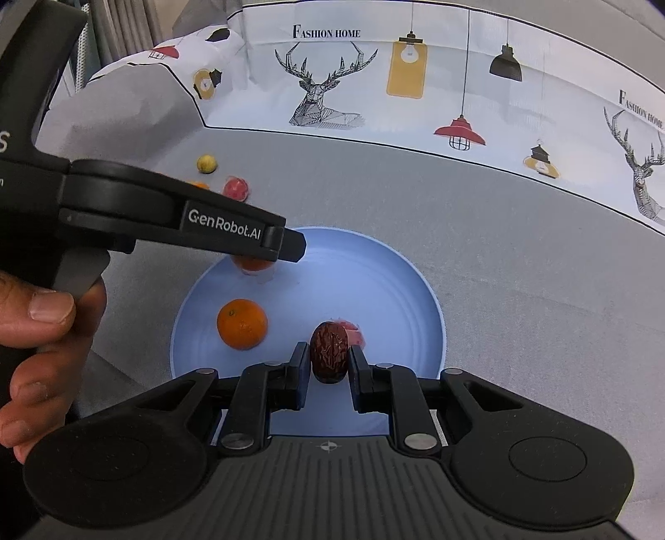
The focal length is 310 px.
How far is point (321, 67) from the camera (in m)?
0.47
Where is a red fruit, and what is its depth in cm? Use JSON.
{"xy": [236, 188], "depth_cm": 32.9}
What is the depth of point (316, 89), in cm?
47.9
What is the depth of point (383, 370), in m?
0.10
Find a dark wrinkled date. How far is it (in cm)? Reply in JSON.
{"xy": [328, 345], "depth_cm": 14.1}
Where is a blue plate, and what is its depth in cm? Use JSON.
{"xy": [349, 276], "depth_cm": 26.3}
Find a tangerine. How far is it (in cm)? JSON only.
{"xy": [241, 319], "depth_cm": 21.3}
